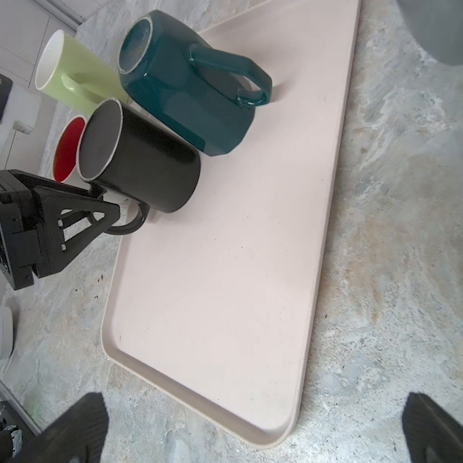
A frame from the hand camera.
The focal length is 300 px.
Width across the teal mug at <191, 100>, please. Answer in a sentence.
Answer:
That'd be about 0.074 m.
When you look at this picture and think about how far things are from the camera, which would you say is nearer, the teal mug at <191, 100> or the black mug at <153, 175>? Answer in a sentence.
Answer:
It looks like the teal mug is nearer.
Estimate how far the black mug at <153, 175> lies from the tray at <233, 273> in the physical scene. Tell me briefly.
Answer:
Best guess: 0.125 m.
